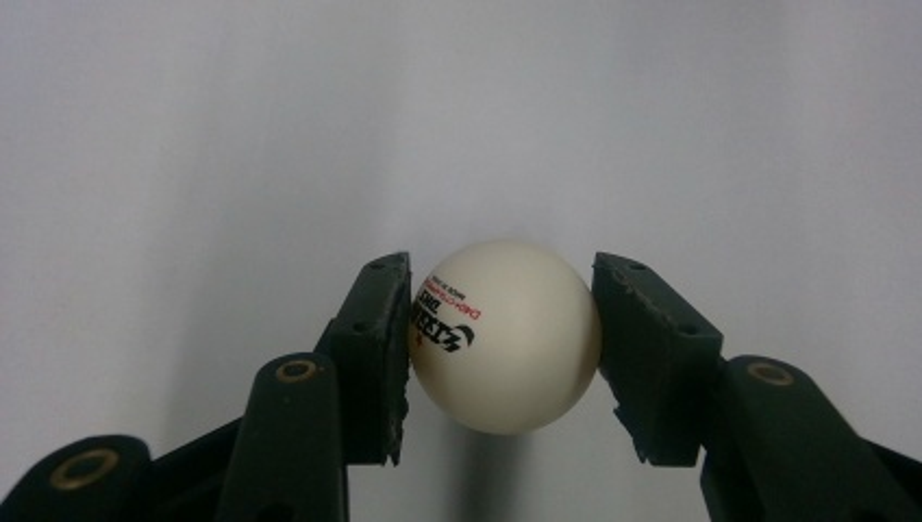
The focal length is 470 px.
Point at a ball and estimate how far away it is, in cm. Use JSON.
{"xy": [505, 331], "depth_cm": 7.3}
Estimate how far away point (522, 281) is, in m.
0.08
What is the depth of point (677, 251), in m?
0.15
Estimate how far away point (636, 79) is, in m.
0.16
